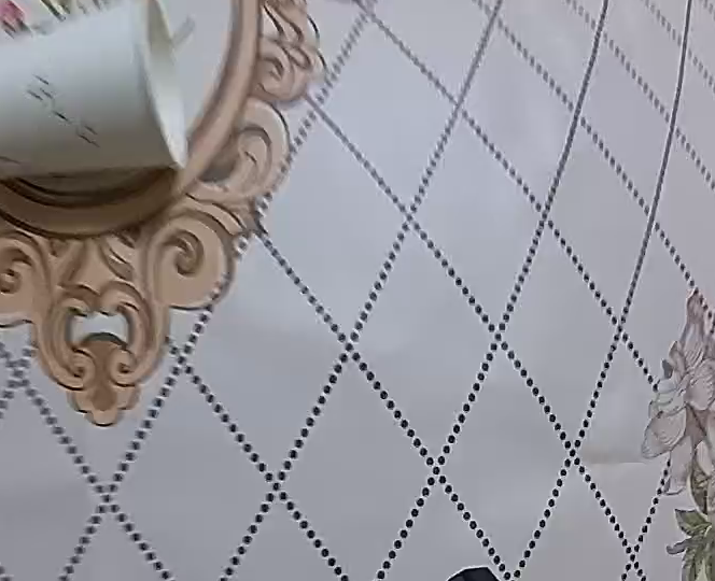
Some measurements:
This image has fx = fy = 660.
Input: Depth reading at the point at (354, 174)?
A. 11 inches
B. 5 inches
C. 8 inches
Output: A.
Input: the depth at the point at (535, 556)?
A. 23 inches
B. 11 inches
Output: B.
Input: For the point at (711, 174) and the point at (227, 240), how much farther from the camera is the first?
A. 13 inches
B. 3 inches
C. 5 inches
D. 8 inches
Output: B.
